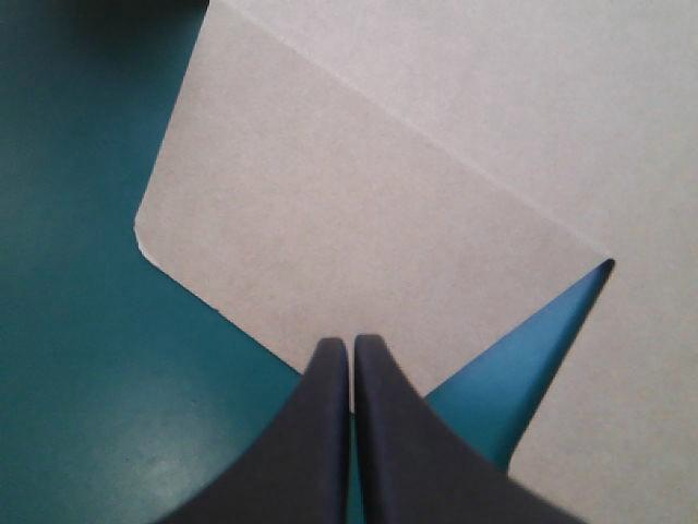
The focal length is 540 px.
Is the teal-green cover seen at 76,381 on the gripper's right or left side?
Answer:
Left.
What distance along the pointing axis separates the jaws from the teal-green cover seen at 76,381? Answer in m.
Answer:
0.057 metres.
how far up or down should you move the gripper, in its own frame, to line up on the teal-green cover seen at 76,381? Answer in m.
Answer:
Down by 0.041 metres.
